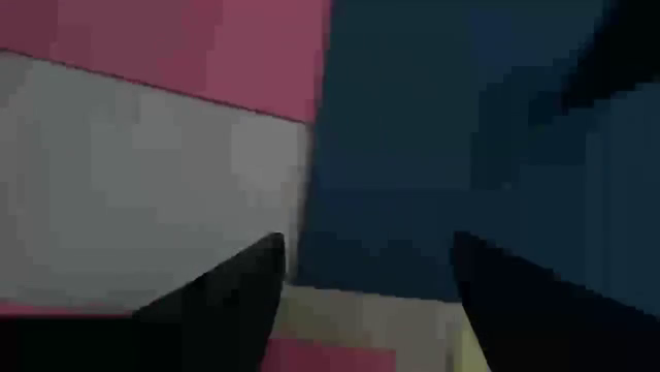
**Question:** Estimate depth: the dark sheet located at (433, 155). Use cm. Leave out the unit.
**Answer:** 14.3

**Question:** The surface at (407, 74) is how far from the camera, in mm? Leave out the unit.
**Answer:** 151

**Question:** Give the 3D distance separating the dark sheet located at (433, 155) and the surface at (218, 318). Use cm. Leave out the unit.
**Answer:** 11.2

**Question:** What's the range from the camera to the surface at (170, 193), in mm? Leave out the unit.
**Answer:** 115

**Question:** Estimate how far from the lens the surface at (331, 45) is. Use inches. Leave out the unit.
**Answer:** 5.7

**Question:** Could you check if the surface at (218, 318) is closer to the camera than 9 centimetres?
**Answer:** yes

